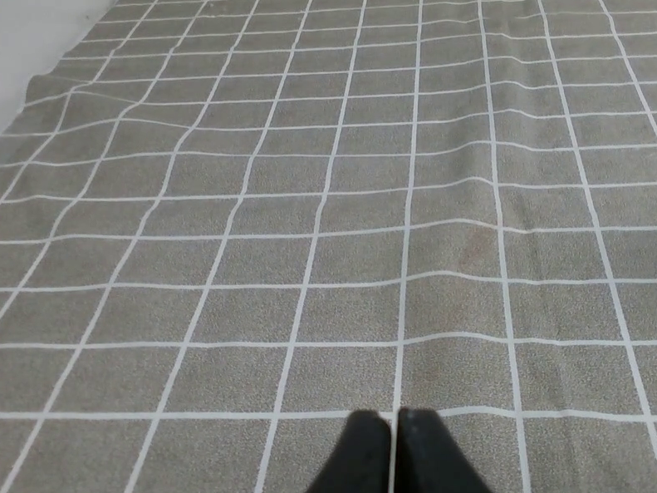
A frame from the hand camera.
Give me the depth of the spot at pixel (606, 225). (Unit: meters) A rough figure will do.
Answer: 0.37 metres.
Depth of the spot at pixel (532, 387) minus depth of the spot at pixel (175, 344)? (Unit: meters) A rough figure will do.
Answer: -0.05 metres.
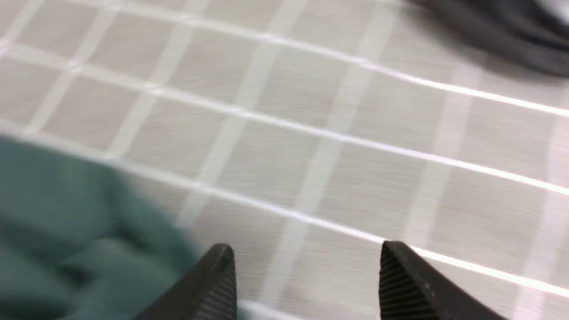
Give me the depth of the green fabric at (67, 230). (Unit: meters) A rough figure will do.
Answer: 0.17 metres.
